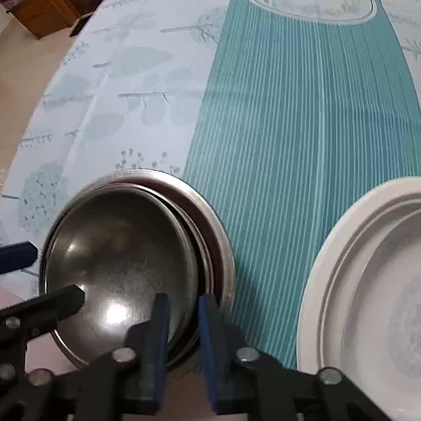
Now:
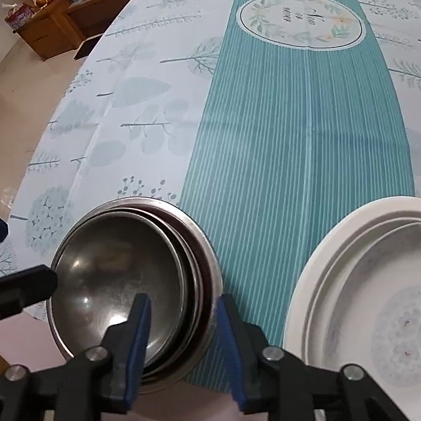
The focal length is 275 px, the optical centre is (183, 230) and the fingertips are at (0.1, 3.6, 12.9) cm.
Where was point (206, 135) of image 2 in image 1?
[211, 105]
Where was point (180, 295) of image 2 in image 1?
[189, 280]
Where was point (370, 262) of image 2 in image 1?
[390, 245]
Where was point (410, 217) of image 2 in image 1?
out of view
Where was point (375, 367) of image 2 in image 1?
[390, 357]
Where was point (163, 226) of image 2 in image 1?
[168, 204]
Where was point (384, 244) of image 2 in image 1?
[404, 226]
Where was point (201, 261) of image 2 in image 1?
[211, 241]
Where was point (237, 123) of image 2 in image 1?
[245, 93]
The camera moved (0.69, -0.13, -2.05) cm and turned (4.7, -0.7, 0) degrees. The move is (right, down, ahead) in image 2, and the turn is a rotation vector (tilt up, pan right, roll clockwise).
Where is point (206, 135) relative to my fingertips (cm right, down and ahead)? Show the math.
Match in image 1: (211, 105)
Lens distortion: too large to triangulate
Depth ≈ 27.4 cm
Right of the camera ≈ 2.3 cm
Down from the camera ≈ -9.9 cm
From the fingertips = (right, down, depth) - fingertips = (2.3, -9.9, 27.4) - (0.1, 3.6, 12.9) = (2.2, -13.5, 14.5) cm
Would closing now pinch that exact spot? no
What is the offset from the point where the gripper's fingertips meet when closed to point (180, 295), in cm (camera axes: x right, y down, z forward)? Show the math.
Match in image 1: (189, 280)
Lens distortion: small
Without the rotation = (189, 280) rotated by (-4.7, 0.7, 0) degrees = (193, 304)
Shift in x = 193 - 180 = 13 px
Pixels from centre = 193 - 183 = 10 px
Depth = (focal length · move right - pixels from centre · move ahead) / shift = (275 · 0.69 - 10 · (-2.05)) / 13 = (189.75 - (-20.5)) / 13 = 210.25 / 13 = 16.2 cm
Right of the camera = (x - centre x) · depth / focal length = (180 - 183) · 16.2 / 275 = -0.2 cm
Down from the camera = (y - centre y) · depth / focal length = (295 - 230) · 16.2 / 275 = 3.8 cm
From the fingertips = (right, down, depth) - fingertips = (-0.2, 3.8, 16.2) - (0.1, 3.6, 12.9) = (-0.3, 0.2, 3.3) cm
Would closing now pinch that exact spot? no
